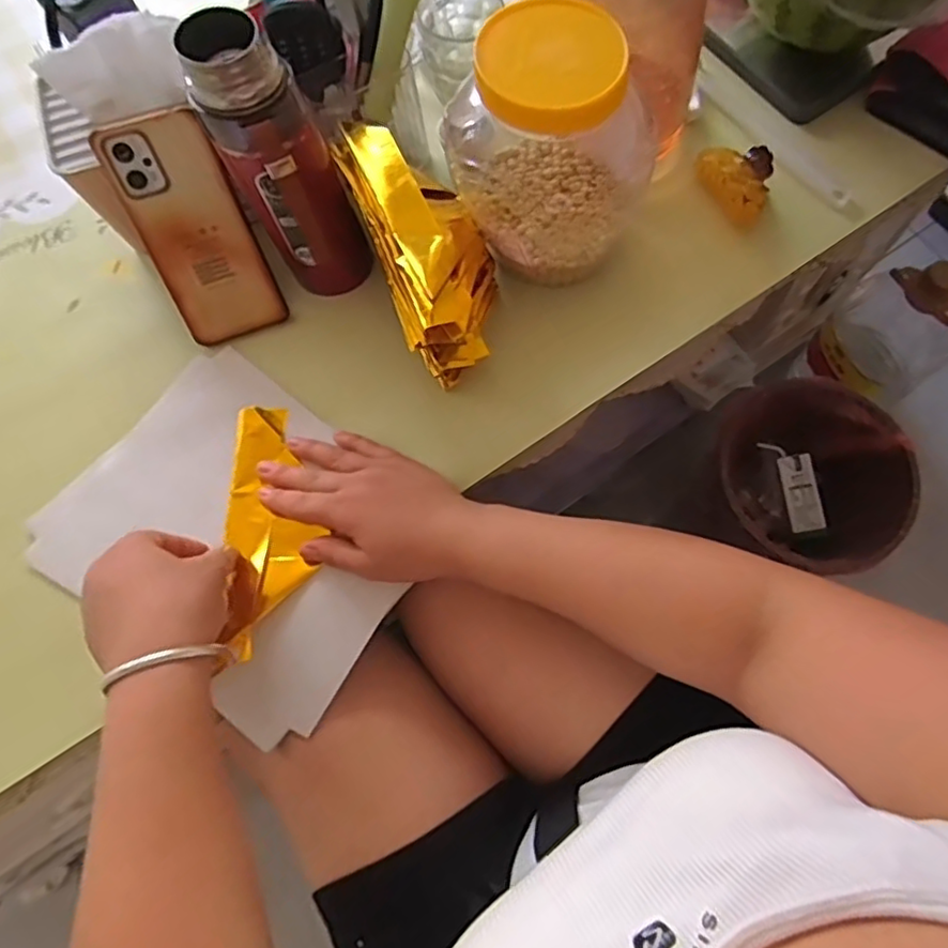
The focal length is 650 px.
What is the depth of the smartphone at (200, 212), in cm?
49.7
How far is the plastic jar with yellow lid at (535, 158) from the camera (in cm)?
47.4
